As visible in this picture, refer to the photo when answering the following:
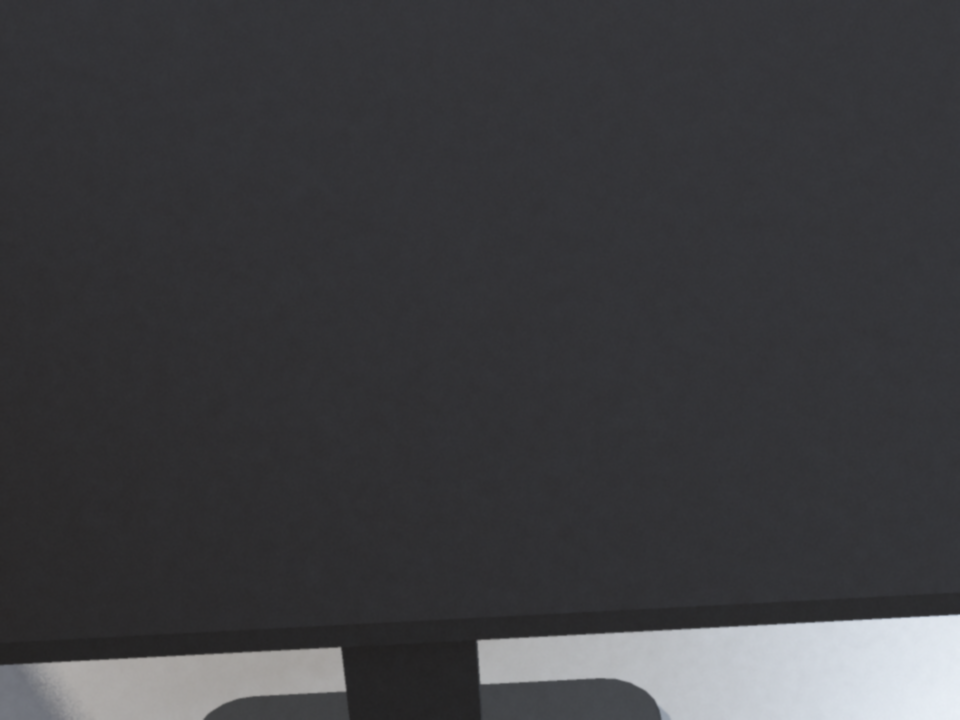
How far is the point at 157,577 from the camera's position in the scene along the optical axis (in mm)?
512

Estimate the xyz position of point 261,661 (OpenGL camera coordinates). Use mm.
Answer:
(-113, -156, -686)

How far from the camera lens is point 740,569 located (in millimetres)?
514

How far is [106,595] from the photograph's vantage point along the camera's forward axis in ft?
1.69

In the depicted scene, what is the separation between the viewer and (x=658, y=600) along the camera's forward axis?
520mm

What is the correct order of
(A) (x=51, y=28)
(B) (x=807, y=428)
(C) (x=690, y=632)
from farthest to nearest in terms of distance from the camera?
(C) (x=690, y=632) → (B) (x=807, y=428) → (A) (x=51, y=28)

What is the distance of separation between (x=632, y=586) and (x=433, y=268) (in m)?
0.15

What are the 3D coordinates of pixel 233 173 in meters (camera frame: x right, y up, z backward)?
(-0.083, 0.063, -0.445)

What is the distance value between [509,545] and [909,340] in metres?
0.17

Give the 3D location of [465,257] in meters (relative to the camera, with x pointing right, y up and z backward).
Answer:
(-0.005, 0.035, -0.459)

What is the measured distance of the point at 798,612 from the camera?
0.52 meters

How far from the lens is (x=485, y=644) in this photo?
68.9 centimetres

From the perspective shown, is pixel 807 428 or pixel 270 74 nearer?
pixel 270 74

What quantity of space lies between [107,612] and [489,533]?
153 millimetres

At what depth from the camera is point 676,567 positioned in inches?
20.21

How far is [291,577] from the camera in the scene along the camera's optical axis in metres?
0.51

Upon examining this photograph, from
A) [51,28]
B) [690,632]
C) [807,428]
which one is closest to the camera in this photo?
[51,28]

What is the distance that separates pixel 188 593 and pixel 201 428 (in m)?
0.07

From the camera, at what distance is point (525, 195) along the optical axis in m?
0.45

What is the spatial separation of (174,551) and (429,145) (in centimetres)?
18.8

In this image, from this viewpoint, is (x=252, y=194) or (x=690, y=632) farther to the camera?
(x=690, y=632)

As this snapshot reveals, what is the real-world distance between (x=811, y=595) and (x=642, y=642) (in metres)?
0.18
